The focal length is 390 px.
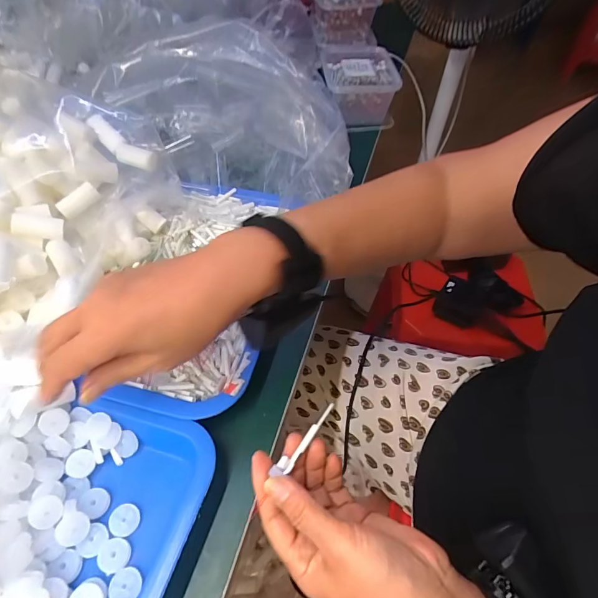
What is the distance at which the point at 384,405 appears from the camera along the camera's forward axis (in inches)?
20.10

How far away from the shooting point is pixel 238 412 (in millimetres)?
339

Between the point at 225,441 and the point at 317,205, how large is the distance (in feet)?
0.68

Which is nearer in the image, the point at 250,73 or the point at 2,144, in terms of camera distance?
the point at 2,144

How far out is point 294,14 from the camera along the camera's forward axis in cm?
59.2

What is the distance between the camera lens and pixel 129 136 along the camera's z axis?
1.375 feet

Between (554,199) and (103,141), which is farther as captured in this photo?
(103,141)

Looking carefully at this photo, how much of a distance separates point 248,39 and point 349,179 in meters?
0.24

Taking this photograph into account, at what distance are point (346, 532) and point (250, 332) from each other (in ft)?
0.49

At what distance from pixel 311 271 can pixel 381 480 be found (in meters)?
0.36

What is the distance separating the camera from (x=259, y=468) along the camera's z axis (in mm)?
274

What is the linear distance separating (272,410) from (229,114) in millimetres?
391

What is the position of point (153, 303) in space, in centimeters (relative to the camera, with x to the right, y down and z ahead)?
(-8.8, 0.2, 23.6)

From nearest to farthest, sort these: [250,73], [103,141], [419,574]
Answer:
1. [419,574]
2. [103,141]
3. [250,73]

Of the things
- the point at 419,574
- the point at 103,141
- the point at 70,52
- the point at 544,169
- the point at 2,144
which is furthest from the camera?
the point at 70,52

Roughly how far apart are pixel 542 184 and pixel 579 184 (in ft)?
0.07

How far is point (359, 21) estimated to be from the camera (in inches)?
27.94

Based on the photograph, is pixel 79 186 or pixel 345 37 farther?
pixel 345 37

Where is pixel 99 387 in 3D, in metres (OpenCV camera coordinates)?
(-0.130, 0.058, 0.256)

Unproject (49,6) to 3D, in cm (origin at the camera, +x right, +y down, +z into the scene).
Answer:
(-41.3, -48.4, 64.8)

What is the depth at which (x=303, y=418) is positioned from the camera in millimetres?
557

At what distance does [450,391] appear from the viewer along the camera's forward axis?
0.49 metres

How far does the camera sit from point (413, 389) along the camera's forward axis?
50.8cm
